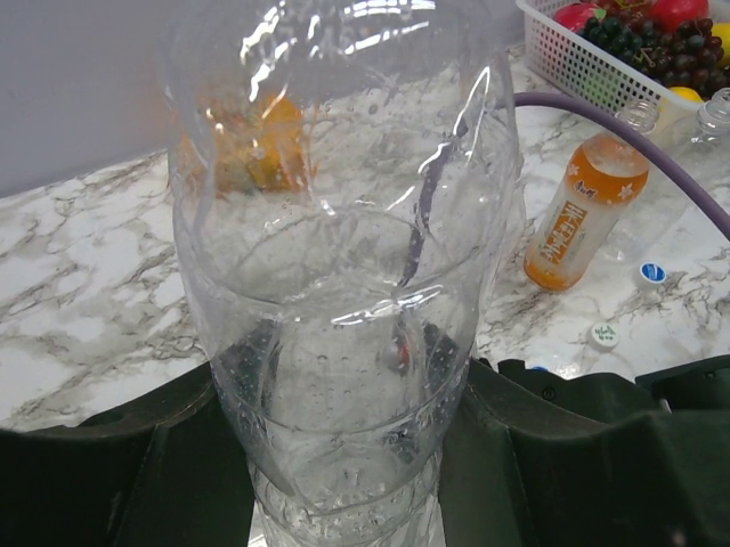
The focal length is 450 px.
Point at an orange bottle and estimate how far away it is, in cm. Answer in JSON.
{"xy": [607, 173], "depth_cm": 36.3}
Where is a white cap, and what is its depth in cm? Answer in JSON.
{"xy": [601, 335], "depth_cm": 46.2}
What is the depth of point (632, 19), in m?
0.647
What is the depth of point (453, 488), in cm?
10.1
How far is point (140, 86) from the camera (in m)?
0.575
